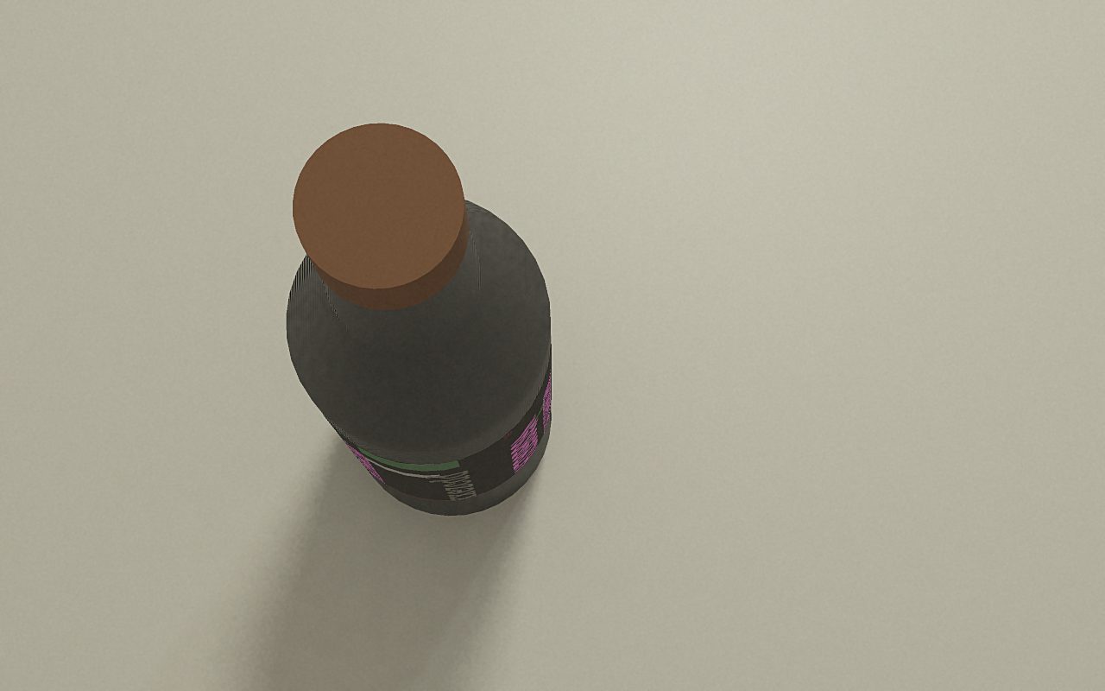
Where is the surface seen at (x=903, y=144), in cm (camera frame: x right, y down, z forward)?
(11.0, -6.3, 55.0)

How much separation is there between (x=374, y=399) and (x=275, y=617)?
168mm

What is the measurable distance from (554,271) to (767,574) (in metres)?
0.112

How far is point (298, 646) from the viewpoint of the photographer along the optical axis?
20.44 inches

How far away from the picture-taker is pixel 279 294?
21.28 inches

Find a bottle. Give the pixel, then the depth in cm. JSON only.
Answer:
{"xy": [419, 323], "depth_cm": 33.5}

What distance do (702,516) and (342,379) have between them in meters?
0.182

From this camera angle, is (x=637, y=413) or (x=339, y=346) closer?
(x=339, y=346)

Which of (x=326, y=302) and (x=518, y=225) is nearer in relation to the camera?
(x=326, y=302)

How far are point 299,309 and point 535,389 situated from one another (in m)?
0.059

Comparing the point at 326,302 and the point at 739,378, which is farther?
the point at 739,378

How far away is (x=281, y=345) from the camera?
1.763ft

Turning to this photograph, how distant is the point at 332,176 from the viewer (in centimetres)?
30.8

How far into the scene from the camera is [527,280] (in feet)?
1.271

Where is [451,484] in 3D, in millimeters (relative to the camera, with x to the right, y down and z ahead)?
(-26, 36, 452)

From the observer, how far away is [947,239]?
1.785 ft

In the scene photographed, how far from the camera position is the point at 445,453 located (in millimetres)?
401

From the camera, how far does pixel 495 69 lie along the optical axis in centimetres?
55.5
